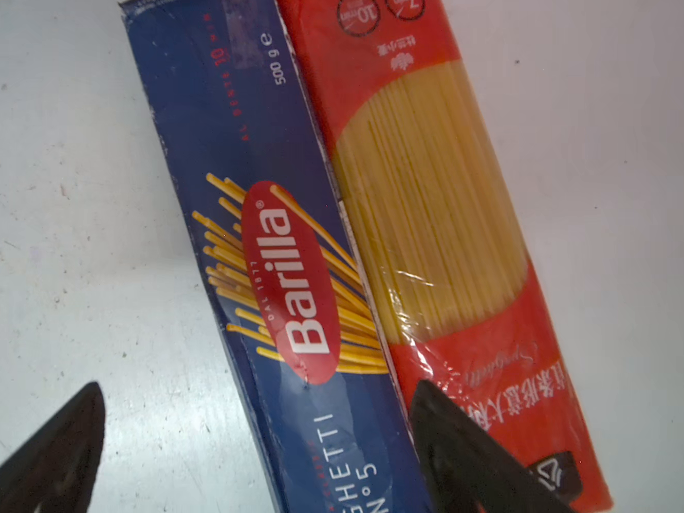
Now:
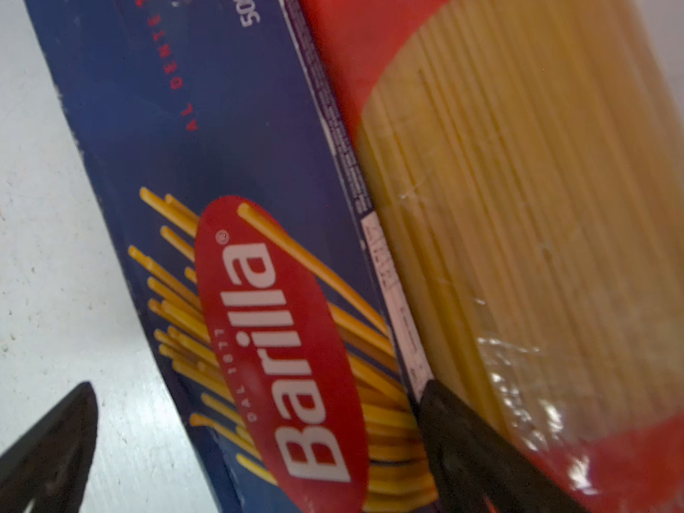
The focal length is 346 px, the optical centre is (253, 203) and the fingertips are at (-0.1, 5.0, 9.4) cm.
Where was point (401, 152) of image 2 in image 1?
[357, 166]
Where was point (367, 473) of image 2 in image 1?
[339, 347]
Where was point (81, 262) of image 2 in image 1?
[129, 233]
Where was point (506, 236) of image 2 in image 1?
[411, 216]
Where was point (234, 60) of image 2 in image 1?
[270, 103]
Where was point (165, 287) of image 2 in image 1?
[217, 237]
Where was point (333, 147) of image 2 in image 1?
[324, 159]
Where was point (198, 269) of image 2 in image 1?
[242, 224]
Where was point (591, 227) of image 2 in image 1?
[454, 215]
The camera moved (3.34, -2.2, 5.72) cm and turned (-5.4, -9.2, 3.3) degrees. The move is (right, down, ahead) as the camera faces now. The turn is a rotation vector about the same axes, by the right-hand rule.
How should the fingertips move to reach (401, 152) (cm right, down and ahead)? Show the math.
Same point in image 1: (357, 166)
Lens distortion: small
Without the rotation = (357, 166) rotated by (5.4, 9.2, -3.3) degrees = (420, 121)
Disparity in y = 121 - 152 = -31 px
Pixels from centre = 121 - 203 = -82 px
Depth = (focal length × move down - pixels from centre × move ahead) / disparity = (346 × (-2.2) - (-82) × 5.72) / (-31) = (-761.2 - (-469.04)) / (-31) = -292.16 / (-31) = 9.4 cm
Right of the camera = (x - centre x) × depth / focal length = (401 - 253) × 9.4 / 346 = 4.0 cm
Down from the camera = (y - centre y) × depth / focal length = (152 - 203) × 9.4 / 346 = -1.4 cm
From the fingertips = (right, down, depth) - fingertips = (4.0, -1.4, 9.4) - (-0.1, 5.0, 9.4) = (4.1, -6.4, 0.0) cm
Between the fingers? no
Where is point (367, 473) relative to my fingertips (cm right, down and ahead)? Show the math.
Same point in image 1: (339, 347)
Lens distortion: small
Without the rotation = (339, 347) rotated by (5.4, 9.2, -3.3) degrees = (404, 310)
Disparity in y = 310 - 473 = -163 px
Pixels from centre = 310 - 203 = 107 px
Depth = (focal length × move down - pixels from centre × move ahead) / disparity = (346 × (-2.2) - 107 × 5.72) / (-163) = (-761.2 - 612.04) / (-163) = -1373.24 / (-163) = 8.4 cm
Right of the camera ≈ 2.8 cm
Down from the camera ≈ 6.2 cm
From the fingertips = (right, down, depth) - fingertips = (2.8, 6.2, 8.4) - (-0.1, 5.0, 9.4) = (2.9, 1.2, -1.0) cm
Between the fingers? maybe
